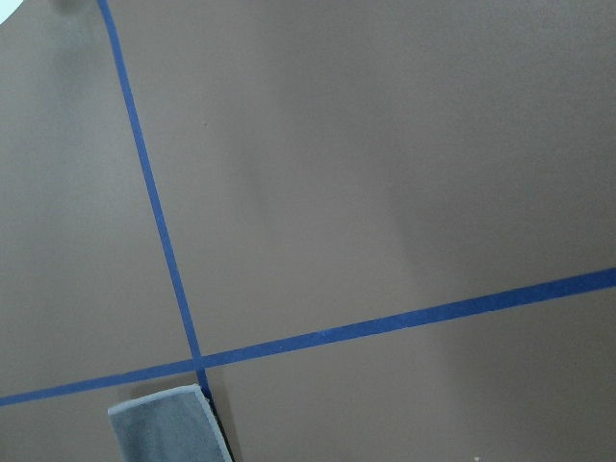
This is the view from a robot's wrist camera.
Between pixel 55,370 and pixel 551,270, the lens is nearest to pixel 551,270.
The distance separating pixel 531,148 and pixel 551,270 is roughly 0.071m.
Looking through the camera, pixel 494,157 is about 0.265m away.
